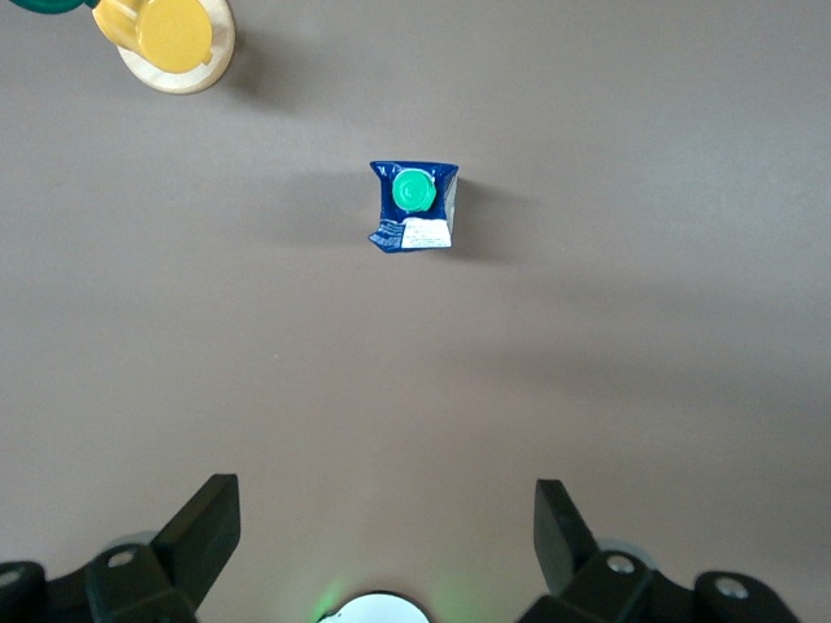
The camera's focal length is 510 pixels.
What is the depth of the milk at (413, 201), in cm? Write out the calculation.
True size ≈ 6.8 cm
Edge pixels: (412, 251), (414, 163)
Size in the image = √((414 - 412)² + (251 - 163)²) = 88 px
Distance from the camera = focal length · true size / size in the image = 510 · 6.8 / 88 = 39.4 cm
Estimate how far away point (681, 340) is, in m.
0.61
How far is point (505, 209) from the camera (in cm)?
58.0
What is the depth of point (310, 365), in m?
0.63
